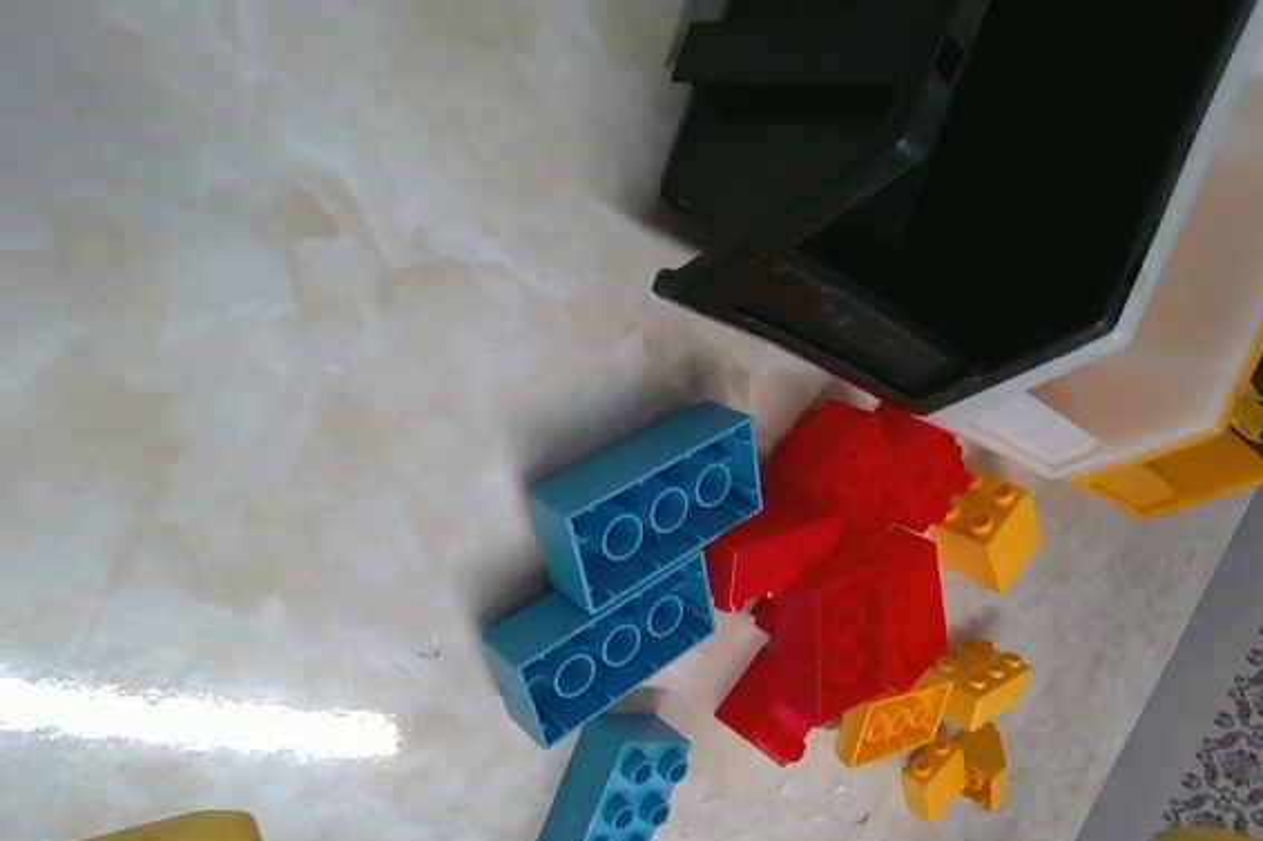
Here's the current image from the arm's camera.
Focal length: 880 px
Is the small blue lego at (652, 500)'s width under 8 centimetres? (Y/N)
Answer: Y
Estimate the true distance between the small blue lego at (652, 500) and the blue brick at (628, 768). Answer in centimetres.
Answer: 8.8 centimetres
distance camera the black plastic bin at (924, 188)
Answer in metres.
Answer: 0.280 metres
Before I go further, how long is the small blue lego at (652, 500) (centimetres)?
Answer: 6.7 centimetres
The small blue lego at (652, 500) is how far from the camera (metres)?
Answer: 0.233 metres
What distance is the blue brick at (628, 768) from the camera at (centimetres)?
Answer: 26.8 centimetres
